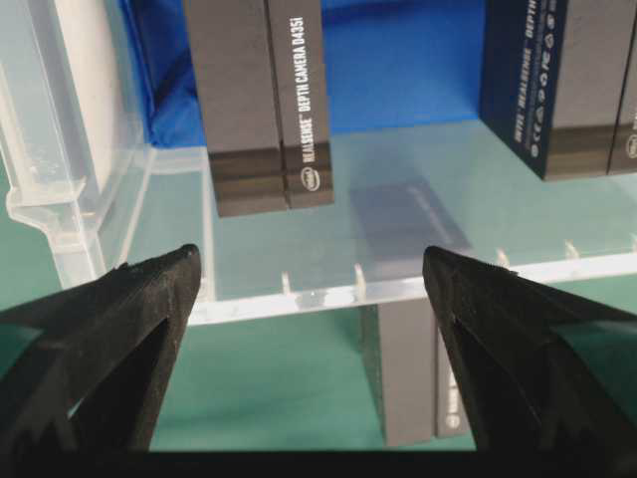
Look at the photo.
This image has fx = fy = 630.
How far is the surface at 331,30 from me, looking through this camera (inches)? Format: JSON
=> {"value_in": 13.4}
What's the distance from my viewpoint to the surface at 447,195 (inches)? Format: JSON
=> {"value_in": 12.2}
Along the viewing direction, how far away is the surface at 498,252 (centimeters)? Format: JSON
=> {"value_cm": 27.1}
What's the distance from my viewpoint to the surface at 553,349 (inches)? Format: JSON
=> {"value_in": 3.7}
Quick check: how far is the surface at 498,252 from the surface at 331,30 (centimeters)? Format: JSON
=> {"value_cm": 15.3}
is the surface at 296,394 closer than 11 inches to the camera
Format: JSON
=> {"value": false}
